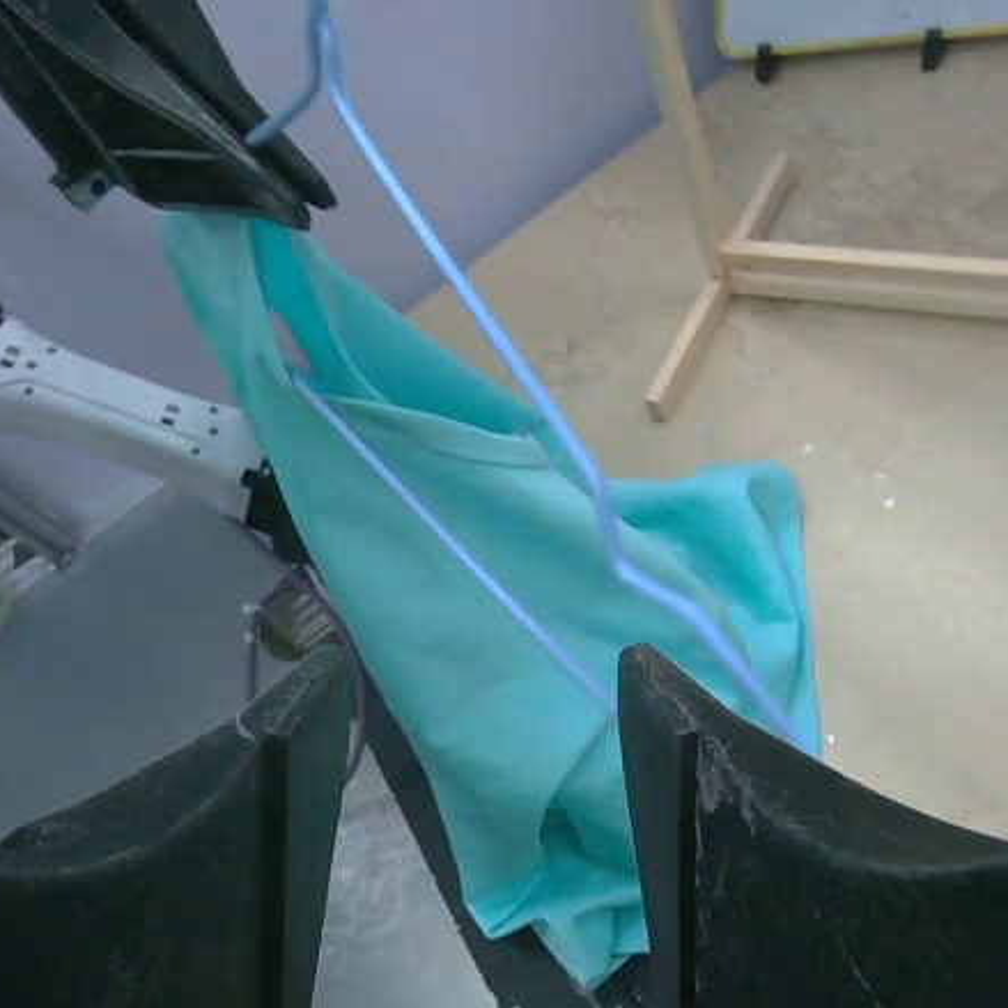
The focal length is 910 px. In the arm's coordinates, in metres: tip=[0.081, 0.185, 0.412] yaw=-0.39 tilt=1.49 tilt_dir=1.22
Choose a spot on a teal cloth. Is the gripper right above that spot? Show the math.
Teal cloth: pixel (513, 745)
Where the gripper would land: (795, 994)
Offset right in the picture ≈ -0.095 m
Offset up in the picture ≈ 0.095 m
Picture right, in the arm's axes = (cos(yaw), sin(yaw)) = (cos(-0.39), sin(-0.39)) = (0.925, -0.380)
Picture up, in the arm's axes = (-sin(yaw), cos(yaw)) = (0.380, 0.925)
Move = offset right × picture right + offset up × picture up = -0.095 × (0.925, -0.380) + 0.095 × (0.380, 0.925) = (-0.052, 0.124) m
Target = tip + move = (0.081, 0.185) + (-0.052, 0.124) = (0.029, 0.309) m
Distance to move = √((-0.052)² + 0.124²) = 0.134 m
Lined up (within 0.02 m)? 0.134 ≥ 0.02, so no
